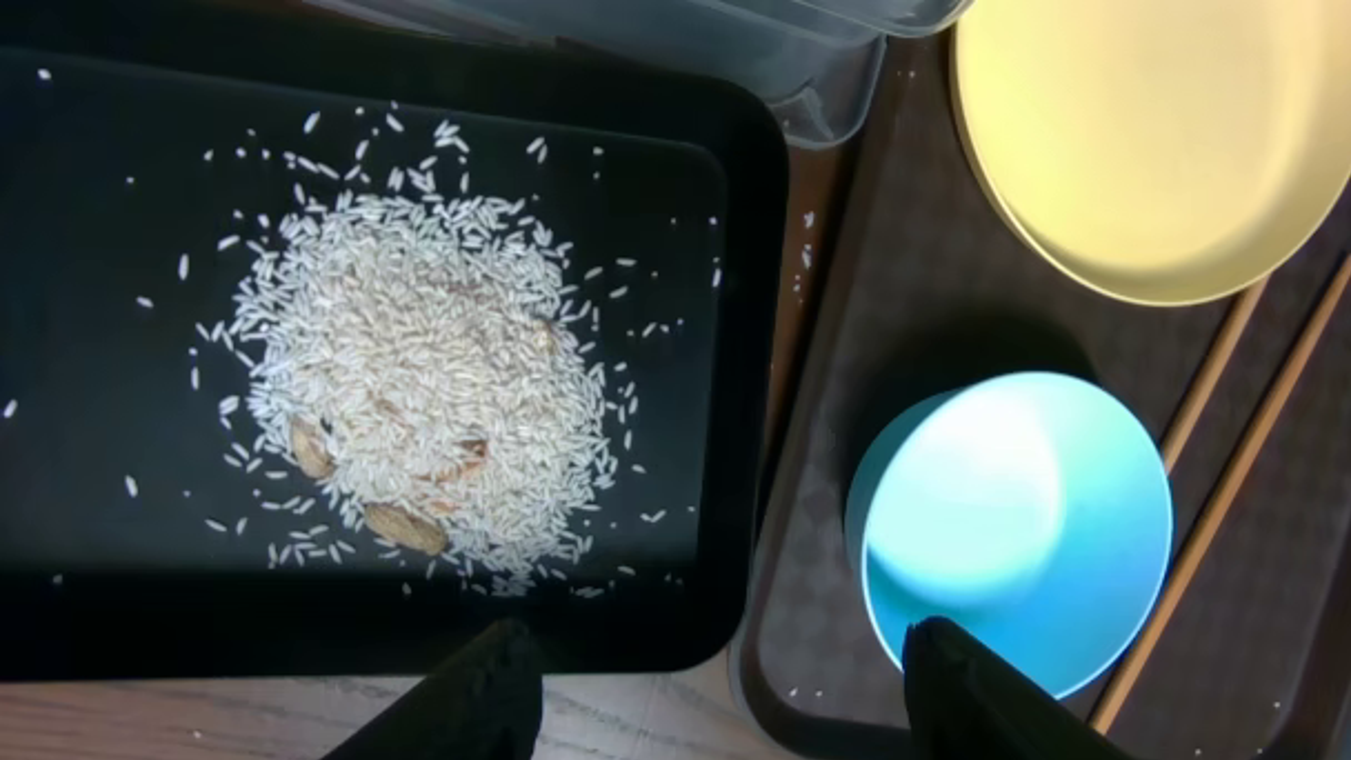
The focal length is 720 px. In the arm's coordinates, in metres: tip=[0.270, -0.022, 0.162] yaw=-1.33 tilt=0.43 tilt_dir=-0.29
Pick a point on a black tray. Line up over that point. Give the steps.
Black tray: pixel (181, 74)
Spot straight below the gripper: (607, 452)
Gap right in the image ≈ -0.130 m
Gap up in the image ≈ 0.120 m
Image right, in the arm's axes = (cos(yaw), sin(yaw)) = (cos(-1.33), sin(-1.33)) = (0.238, -0.971)
Image up, in the arm's axes = (-sin(yaw), cos(yaw)) = (0.971, 0.238)
Move = gap right × image right + gap up × image up = -0.130 × (0.238, -0.971) + 0.120 × (0.971, 0.238) = (0.086, 0.155) m
Goal = tip + move = (0.270, -0.022) + (0.086, 0.155) = (0.356, 0.133) m
Length of the move = √(0.086² + 0.155²) = 0.177 m
Already lined up (within 0.02 m)? 0.177 ≥ 0.02, so no
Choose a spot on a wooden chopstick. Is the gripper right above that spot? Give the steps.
Wooden chopstick: pixel (1236, 470)
Spot straight below the gripper: (607, 452)
Gap right in the image ≈ 0.276 m
Gap up in the image ≈ -0.014 m
Image right, in the arm's axes = (cos(yaw), sin(yaw)) = (cos(-1.33), sin(-1.33)) = (0.238, -0.971)
Image up, in the arm's axes = (-sin(yaw), cos(yaw)) = (0.971, 0.238)
Move = gap right × image right + gap up × image up = 0.276 × (0.238, -0.971) + (-0.014) × (0.971, 0.238) = (0.052, -0.271) m
Goal = tip + move = (0.270, -0.022) + (0.052, -0.271) = (0.322, -0.293) m
Length of the move = √(0.052² + (-0.271)²) = 0.276 m
Lined up (within 0.02 m)? 0.276 ≥ 0.02, so no
